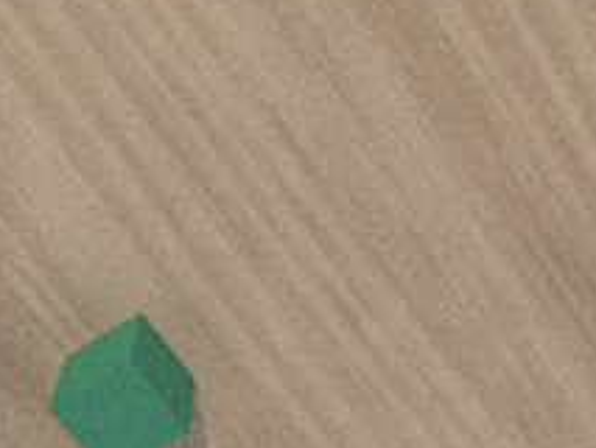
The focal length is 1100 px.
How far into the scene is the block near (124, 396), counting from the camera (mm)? 307 mm
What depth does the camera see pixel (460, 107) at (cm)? 30.5 cm
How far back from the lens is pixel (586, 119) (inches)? 12.1 in
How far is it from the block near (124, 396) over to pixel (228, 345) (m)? 0.040 m
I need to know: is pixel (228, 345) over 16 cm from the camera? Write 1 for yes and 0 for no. 1
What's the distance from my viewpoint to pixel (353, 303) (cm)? 32.9 cm
